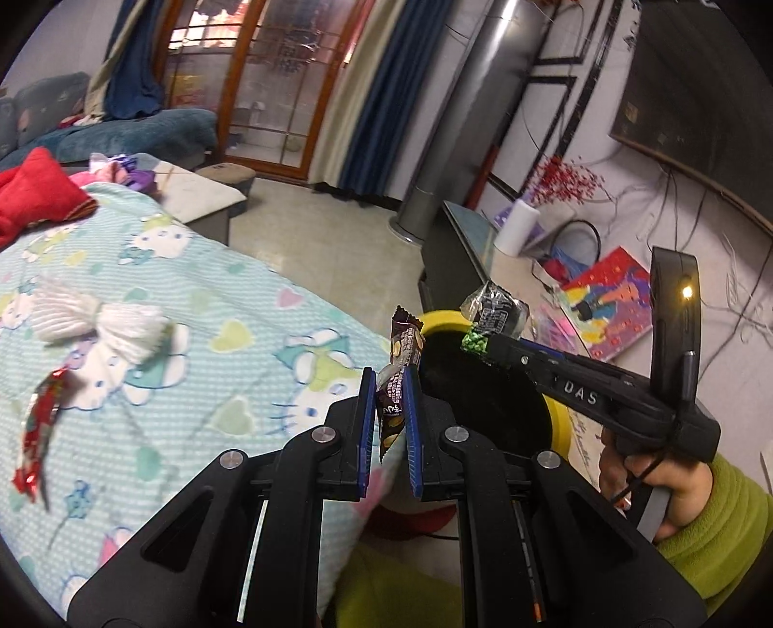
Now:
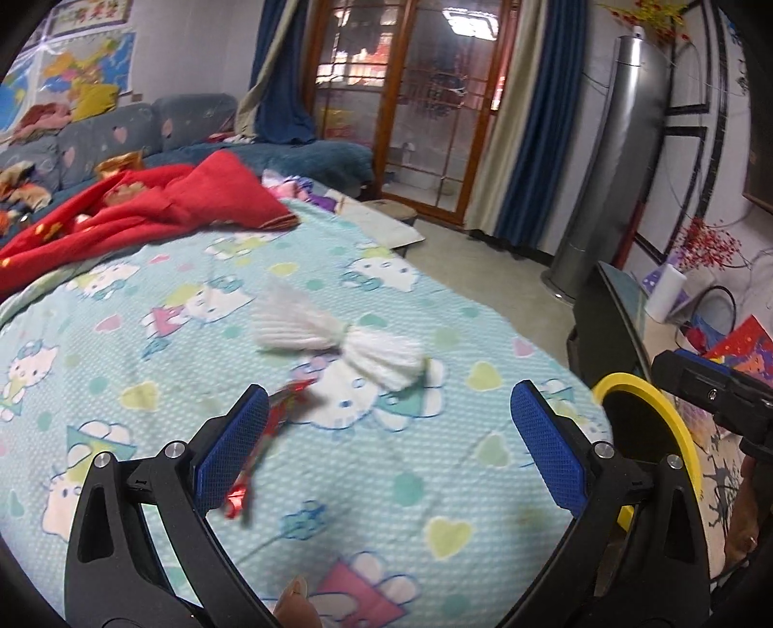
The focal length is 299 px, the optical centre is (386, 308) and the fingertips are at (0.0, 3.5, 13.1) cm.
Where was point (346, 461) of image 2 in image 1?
[100, 440]
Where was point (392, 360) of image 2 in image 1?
[127, 333]
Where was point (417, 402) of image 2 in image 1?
[159, 372]
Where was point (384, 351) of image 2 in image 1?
[121, 326]
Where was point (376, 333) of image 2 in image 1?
[120, 308]
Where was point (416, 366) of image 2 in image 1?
[148, 336]
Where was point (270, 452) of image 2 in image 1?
[51, 439]
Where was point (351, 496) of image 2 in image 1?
[105, 474]
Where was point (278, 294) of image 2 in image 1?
[46, 287]
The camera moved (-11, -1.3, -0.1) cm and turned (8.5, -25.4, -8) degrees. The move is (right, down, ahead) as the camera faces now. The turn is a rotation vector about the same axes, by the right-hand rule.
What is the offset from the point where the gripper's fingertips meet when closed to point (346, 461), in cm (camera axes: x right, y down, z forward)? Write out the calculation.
Same point in image 1: (100, 440)
Lens distortion: too large to triangulate
Estimated depth ≈ 16.9 cm
Right of the camera ≈ -2.5 cm
Down from the camera ≈ 9.7 cm
Offset = (right, down, depth) - fingertips = (-2.5, 9.7, 16.9) - (0.0, 3.5, 13.1) = (-2.5, 6.2, 3.8) cm
Would the fingertips close on that exact spot? no
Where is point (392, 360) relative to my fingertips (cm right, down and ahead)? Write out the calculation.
Same point in image 1: (127, 333)
Lens distortion: too large to triangulate
Estimated depth ≈ 22.2 cm
Right of the camera = (x - centre x) × depth / focal length = (392 - 386) × 22.2 / 299 = 0.4 cm
Down from the camera = (y - centre y) × depth / focal length = (360 - 308) × 22.2 / 299 = 3.9 cm
Offset = (right, down, depth) - fingertips = (0.4, 3.9, 22.2) - (0.0, 3.5, 13.1) = (0.4, 0.4, 9.1) cm
Would the fingertips close on that exact spot? no
